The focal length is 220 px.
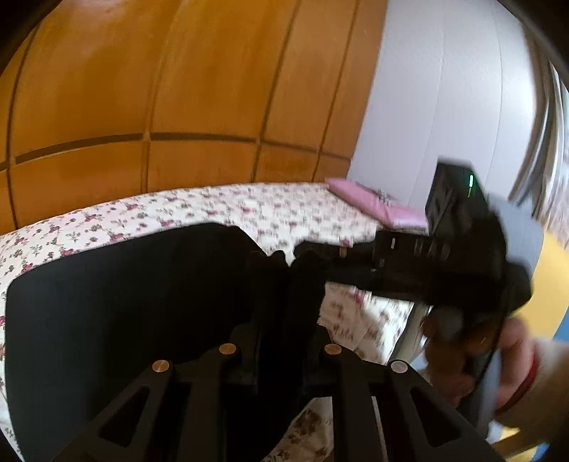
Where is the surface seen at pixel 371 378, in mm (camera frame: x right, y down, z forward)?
(33, 47, 63)

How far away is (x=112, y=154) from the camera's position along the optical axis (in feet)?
1.208

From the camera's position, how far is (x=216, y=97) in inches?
18.97

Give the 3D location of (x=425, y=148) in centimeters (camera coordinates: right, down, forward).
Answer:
(80.1, -55.7, 91.8)

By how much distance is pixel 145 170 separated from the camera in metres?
0.458

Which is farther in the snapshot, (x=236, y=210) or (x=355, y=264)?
(x=236, y=210)

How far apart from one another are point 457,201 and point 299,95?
785mm

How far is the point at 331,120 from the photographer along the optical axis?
88.5 centimetres

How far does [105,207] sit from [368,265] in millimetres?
509

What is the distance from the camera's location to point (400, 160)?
3.388 feet

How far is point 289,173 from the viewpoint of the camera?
0.882 meters

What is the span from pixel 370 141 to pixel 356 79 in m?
0.391

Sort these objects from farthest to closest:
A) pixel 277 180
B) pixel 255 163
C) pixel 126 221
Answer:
pixel 277 180 → pixel 255 163 → pixel 126 221

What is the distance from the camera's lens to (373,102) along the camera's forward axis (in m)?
1.005

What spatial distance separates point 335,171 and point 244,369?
122.0 cm

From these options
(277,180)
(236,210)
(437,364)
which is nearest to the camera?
(437,364)

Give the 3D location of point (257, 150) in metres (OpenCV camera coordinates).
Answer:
(-0.078, -0.339, 0.697)

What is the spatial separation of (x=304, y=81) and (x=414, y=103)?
73.4 centimetres

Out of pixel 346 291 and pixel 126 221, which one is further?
pixel 126 221

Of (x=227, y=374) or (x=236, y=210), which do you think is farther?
(x=236, y=210)

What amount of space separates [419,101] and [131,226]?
1.426 meters

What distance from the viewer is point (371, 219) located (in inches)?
27.28

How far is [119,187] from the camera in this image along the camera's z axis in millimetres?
423
